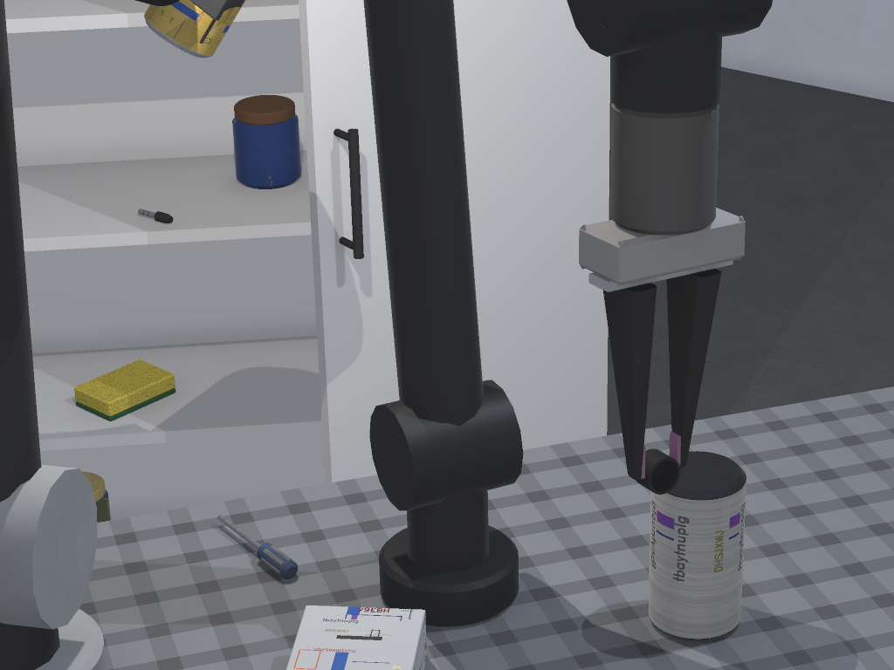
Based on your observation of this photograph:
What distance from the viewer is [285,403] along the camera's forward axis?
2.591m

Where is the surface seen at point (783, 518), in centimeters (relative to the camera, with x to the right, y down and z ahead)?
(26.3, 14.4, 163.8)

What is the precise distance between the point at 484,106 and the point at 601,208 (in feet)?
0.775

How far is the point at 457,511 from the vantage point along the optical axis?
149.0 cm

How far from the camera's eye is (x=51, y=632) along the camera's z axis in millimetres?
1416

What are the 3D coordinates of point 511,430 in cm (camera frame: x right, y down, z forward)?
(4.5, 6.7, 147.7)

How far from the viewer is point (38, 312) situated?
2717 millimetres

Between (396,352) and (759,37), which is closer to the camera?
(396,352)

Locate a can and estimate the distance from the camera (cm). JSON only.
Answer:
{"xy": [698, 550], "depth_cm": 144.7}

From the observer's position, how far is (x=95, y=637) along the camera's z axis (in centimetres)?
144.3

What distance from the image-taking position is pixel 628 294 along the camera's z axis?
1147mm

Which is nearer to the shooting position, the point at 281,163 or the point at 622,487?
the point at 622,487

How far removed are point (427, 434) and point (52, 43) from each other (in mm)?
1283

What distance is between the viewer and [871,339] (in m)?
3.364

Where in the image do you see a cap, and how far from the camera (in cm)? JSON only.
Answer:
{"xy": [660, 472], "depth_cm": 122.1}

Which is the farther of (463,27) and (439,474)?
(463,27)

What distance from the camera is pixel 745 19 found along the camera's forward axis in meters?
1.106

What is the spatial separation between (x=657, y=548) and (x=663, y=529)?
1.8cm

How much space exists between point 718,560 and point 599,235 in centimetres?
39.2
